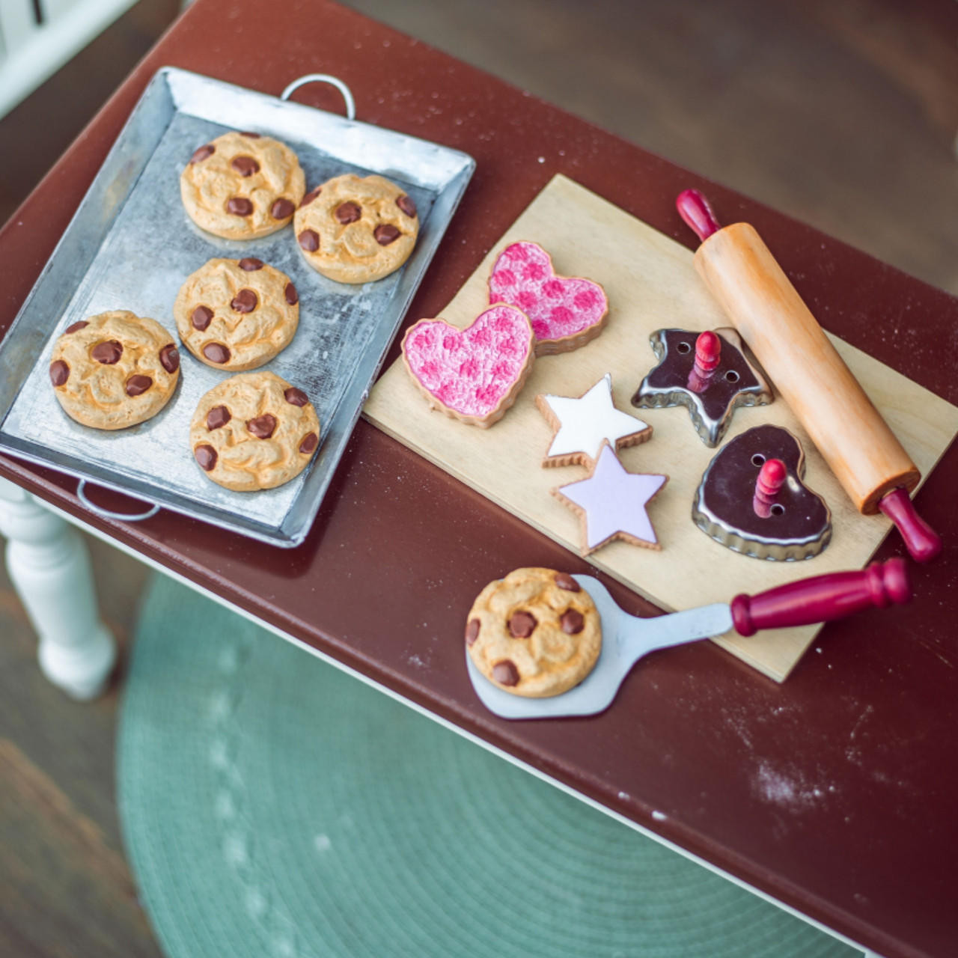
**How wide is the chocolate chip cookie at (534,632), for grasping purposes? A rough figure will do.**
4 cm

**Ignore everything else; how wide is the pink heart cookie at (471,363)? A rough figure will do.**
4 cm

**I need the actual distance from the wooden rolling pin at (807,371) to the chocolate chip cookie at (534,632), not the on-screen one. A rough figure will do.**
11 cm

